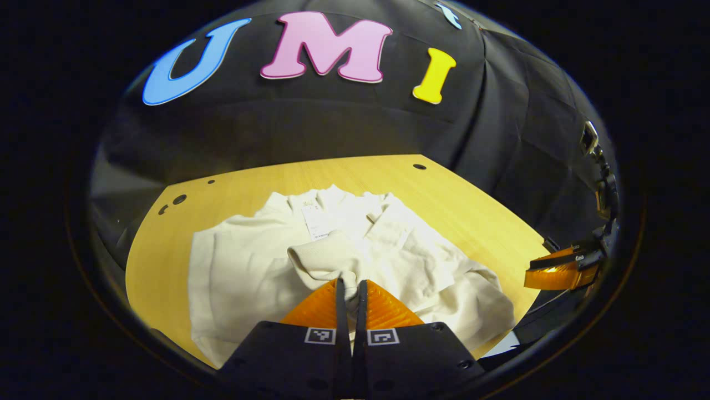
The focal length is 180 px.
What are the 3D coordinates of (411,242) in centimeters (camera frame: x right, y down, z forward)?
(8.0, 6.1, 23.7)

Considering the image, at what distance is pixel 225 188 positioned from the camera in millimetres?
392

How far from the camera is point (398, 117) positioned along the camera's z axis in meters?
0.504

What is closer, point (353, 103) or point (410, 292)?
point (410, 292)

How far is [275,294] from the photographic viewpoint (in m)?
0.169

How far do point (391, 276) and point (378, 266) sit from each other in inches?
0.97

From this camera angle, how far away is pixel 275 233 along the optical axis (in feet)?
0.843

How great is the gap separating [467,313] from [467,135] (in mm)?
819

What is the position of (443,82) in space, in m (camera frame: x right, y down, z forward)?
(0.323, -0.503, 0.437)

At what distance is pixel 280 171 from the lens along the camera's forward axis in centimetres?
46.6

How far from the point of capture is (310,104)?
0.383m

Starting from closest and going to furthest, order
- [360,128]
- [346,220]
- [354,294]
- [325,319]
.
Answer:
[325,319] → [354,294] → [346,220] → [360,128]

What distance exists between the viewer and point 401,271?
0.199 meters

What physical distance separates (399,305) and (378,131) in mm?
552

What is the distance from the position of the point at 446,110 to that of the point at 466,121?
6.52 inches

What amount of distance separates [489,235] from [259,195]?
0.535 metres

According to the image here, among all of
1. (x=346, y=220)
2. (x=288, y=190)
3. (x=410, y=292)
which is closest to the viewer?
(x=410, y=292)

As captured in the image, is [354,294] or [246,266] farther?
[246,266]

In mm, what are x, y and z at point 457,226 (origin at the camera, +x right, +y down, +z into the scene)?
(212, 52, 320)

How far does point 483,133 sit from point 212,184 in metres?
1.079

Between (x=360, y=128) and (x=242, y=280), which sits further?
(x=360, y=128)

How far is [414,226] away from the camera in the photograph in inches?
10.49

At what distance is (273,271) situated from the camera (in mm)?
199
